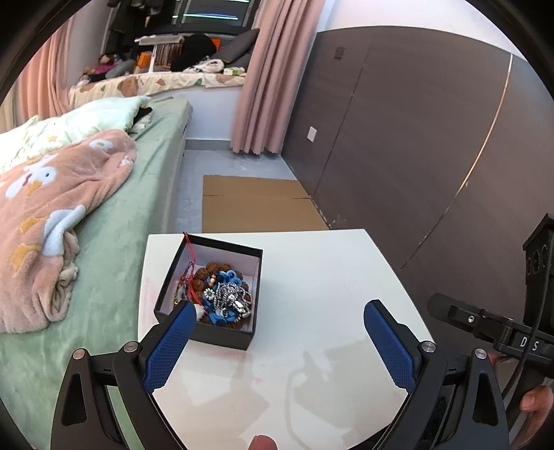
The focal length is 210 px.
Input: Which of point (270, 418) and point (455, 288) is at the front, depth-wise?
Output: point (270, 418)
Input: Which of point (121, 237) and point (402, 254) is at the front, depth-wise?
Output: point (121, 237)
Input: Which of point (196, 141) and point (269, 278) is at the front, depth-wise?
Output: point (269, 278)
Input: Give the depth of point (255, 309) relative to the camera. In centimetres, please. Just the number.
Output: 20.9
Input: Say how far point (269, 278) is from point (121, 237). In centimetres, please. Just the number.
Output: 26.1
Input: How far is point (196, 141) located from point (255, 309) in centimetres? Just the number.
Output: 165.3
